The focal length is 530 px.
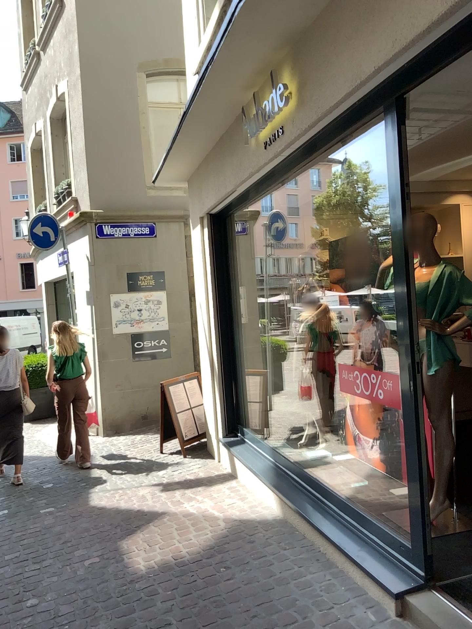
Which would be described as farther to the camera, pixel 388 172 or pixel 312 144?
pixel 312 144

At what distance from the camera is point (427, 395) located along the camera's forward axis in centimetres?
293

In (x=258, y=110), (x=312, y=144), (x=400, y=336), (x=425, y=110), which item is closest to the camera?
(x=400, y=336)

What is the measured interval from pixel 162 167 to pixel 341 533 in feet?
11.2

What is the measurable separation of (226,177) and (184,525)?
8.88 feet

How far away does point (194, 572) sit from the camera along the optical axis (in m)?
2.97

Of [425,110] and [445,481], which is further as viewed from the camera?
[445,481]

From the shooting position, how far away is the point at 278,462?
4.14 metres

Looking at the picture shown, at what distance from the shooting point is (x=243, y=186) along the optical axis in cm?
389

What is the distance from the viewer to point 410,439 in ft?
7.76

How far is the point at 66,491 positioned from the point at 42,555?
1399mm

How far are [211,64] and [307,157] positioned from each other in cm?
76

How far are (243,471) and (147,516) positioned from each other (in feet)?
3.19

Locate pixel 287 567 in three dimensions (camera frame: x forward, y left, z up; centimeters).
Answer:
(288, -28, -140)

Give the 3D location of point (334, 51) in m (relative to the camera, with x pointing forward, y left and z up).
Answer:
(2.41, -0.45, 1.20)

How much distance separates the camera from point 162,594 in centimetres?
278

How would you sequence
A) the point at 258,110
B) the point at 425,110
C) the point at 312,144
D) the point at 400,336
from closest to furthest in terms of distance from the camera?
the point at 400,336 < the point at 425,110 < the point at 312,144 < the point at 258,110

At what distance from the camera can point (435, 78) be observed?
2201 millimetres

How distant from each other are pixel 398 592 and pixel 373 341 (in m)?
1.56

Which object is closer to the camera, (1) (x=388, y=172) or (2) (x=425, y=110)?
(1) (x=388, y=172)

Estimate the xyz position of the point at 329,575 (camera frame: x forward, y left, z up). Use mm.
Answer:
(2752, -485, -1375)

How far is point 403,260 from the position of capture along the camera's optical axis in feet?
7.85

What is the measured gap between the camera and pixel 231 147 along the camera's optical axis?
4.15 meters
